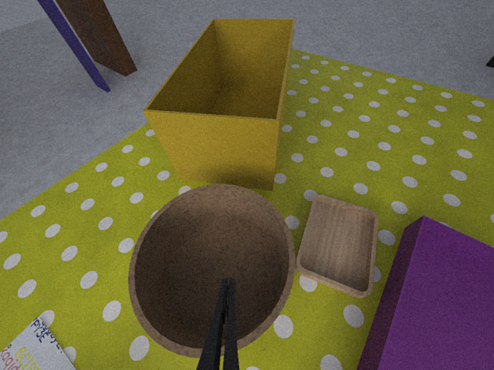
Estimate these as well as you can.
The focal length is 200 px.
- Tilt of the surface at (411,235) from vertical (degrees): 0
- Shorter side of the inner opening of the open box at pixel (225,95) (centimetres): 13
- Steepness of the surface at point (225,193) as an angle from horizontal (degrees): 90
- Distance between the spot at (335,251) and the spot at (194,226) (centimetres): 16
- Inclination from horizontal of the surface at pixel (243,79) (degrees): 90
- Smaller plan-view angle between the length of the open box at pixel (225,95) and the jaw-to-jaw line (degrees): 78
